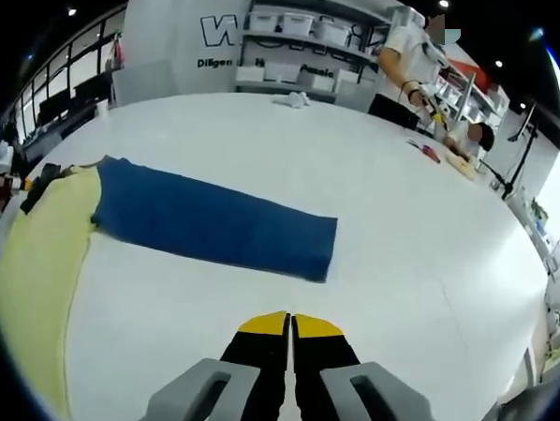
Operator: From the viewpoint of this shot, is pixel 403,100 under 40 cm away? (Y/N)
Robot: N.
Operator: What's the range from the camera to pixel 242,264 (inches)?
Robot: Around 6.8 in.
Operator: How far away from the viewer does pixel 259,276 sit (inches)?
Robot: I'd estimate 6.6 in.
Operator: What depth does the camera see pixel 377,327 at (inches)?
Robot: That's 5.4 in.
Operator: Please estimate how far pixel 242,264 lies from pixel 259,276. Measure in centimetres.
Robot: approx 2.0 cm
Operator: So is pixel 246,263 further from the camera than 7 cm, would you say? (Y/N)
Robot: Y.
